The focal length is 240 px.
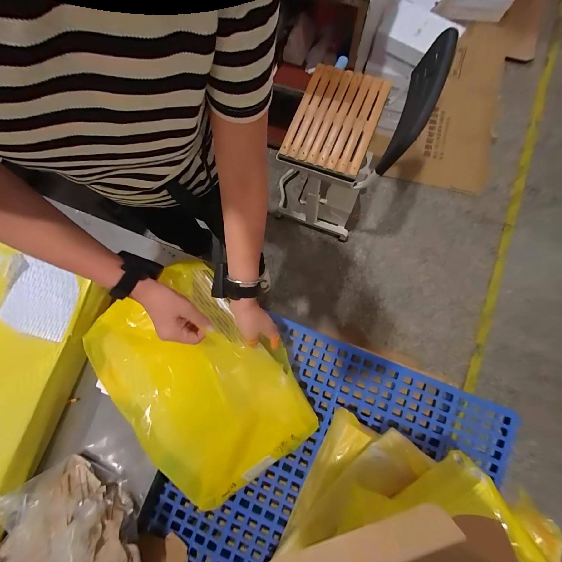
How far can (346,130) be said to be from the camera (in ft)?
2.761

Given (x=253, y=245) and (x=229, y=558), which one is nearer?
(x=253, y=245)

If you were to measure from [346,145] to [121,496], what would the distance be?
1.121 metres

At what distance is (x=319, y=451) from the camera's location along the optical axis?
1.807ft

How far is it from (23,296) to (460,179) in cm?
191.9

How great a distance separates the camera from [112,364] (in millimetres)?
538

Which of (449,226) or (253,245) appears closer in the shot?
(253,245)

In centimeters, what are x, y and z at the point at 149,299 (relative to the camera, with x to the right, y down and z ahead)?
(-20.0, 2.8, 36.8)

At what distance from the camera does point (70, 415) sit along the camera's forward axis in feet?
1.880

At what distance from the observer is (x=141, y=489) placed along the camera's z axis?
532mm

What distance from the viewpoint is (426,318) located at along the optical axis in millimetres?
1283

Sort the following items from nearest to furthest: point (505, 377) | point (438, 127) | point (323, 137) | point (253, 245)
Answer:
point (253, 245), point (323, 137), point (505, 377), point (438, 127)

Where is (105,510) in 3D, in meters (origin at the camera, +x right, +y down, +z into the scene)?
(-0.356, 0.468, 0.491)

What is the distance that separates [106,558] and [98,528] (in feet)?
0.178

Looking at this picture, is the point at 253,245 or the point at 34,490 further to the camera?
the point at 34,490

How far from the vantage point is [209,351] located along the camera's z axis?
0.503 meters

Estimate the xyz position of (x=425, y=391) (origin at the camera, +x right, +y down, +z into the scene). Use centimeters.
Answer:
(35.1, 26.8, 58.8)

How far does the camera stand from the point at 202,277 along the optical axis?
543 mm

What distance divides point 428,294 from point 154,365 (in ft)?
4.329

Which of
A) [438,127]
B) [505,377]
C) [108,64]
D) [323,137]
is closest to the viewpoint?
[108,64]

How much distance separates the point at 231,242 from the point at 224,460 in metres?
0.438

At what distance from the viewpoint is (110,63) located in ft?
0.595

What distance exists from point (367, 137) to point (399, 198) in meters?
0.730
